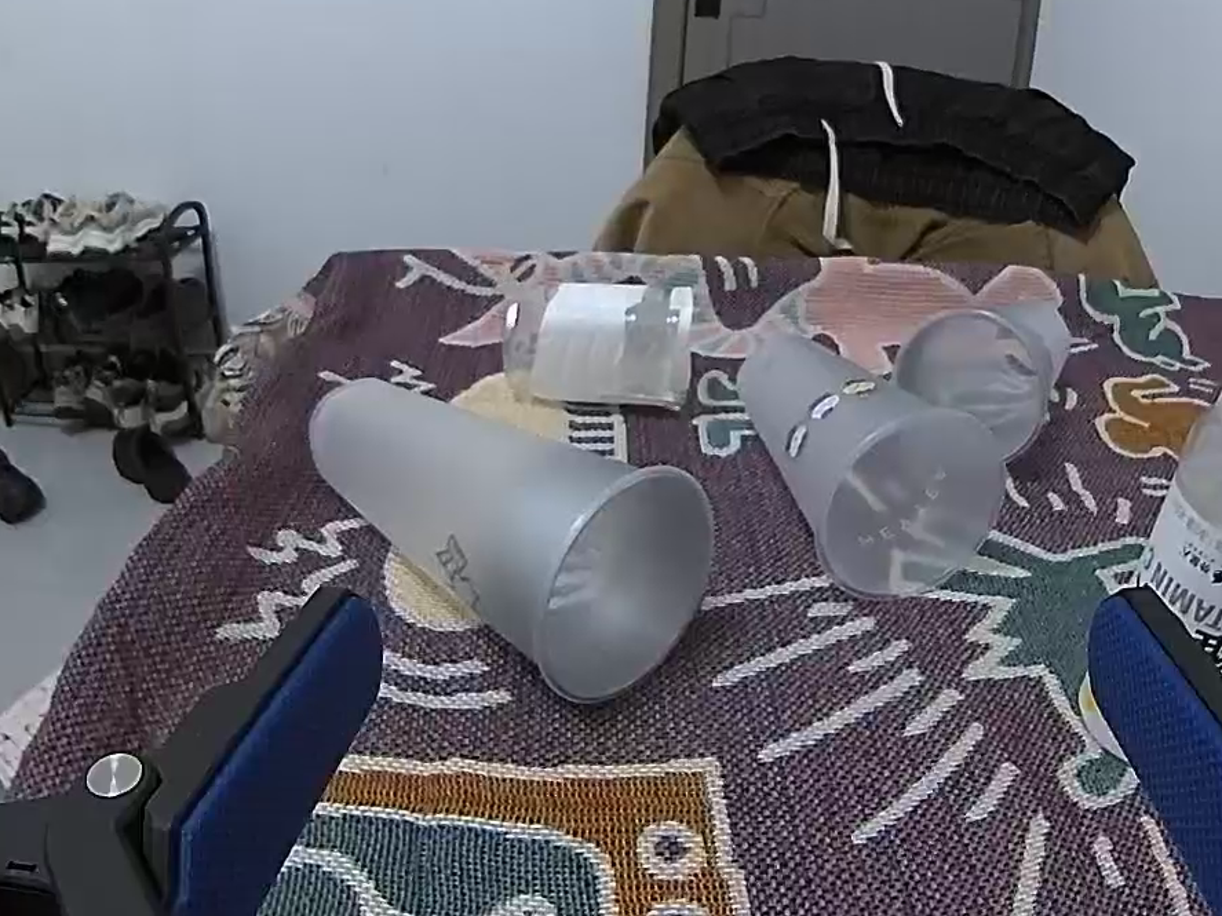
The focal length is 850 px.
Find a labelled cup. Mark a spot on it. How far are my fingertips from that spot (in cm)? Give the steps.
Where the fingertips would meet: at (727, 564), depth ~ 13.1 cm
Labelled cup: at (993, 365), depth ~ 42.5 cm
Forward = object depth - fingertip depth = 42.5 - 13.1 = 29.4 cm
Right of the fingertips ~ 13.7 cm
Down from the fingertips ~ -2.3 cm
Distance = sqrt(forward**2 + right**2 + down**2) = sqrt(29.4**2 + 13.7**2 + (-2.3)**2) = 32.5 cm
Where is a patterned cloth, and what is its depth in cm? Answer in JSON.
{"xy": [825, 901], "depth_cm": 20.7}
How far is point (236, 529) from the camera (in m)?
0.301
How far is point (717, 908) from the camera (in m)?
0.202
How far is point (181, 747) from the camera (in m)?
0.067
